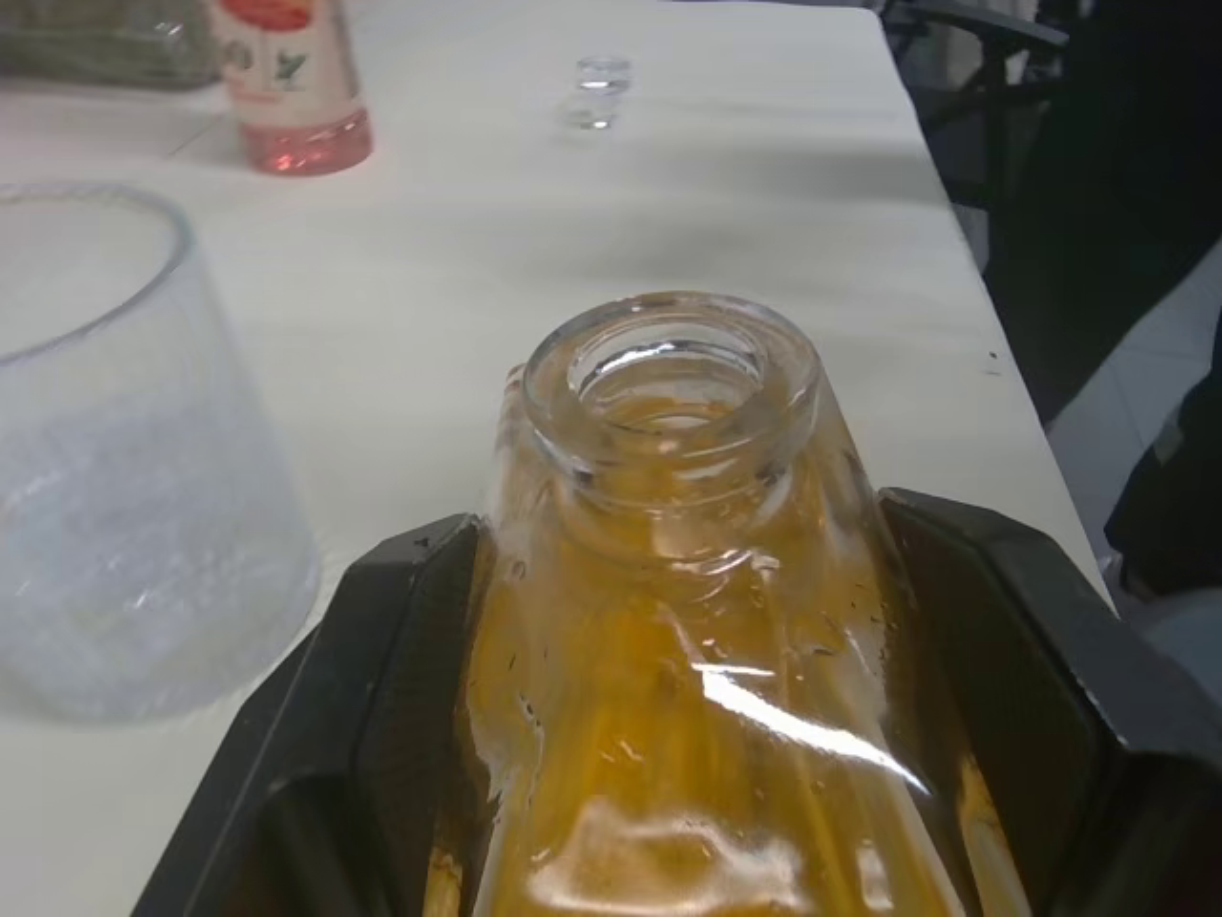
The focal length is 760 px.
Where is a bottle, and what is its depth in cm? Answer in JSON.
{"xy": [287, 48], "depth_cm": 33.2}
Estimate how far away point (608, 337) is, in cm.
10.2
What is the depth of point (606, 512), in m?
0.083
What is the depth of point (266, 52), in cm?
33.4
